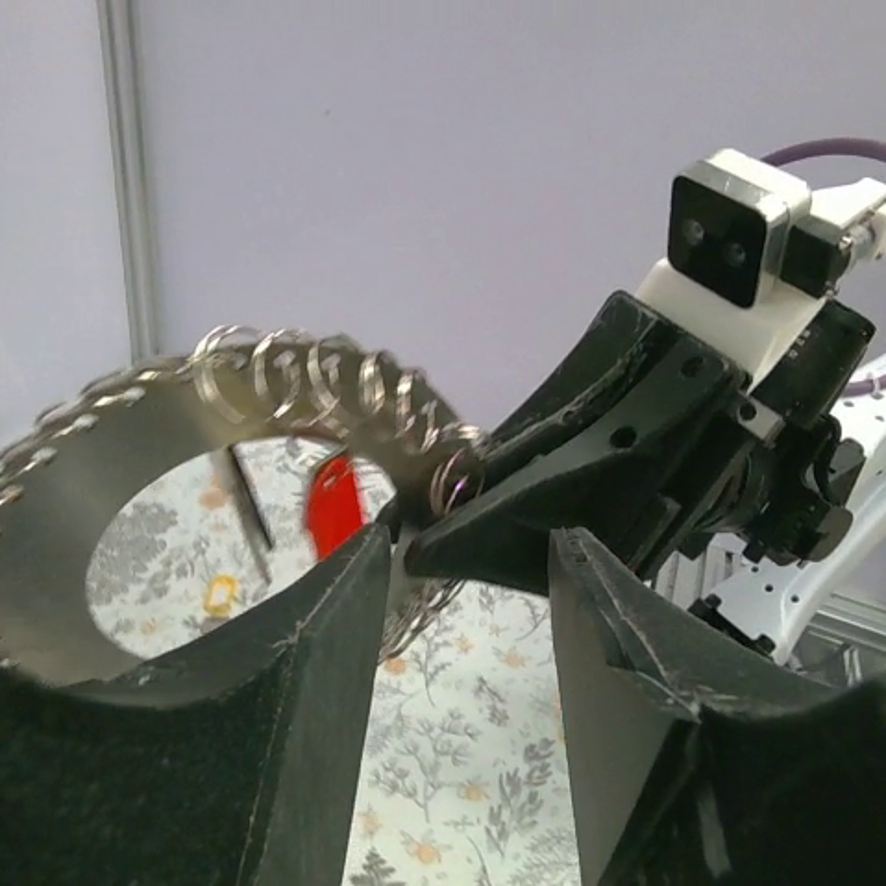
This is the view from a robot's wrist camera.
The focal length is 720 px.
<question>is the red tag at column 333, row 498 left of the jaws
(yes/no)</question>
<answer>Yes</answer>
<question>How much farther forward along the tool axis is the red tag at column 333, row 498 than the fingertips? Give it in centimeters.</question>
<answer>About 2.5 centimetres, forward only.</answer>
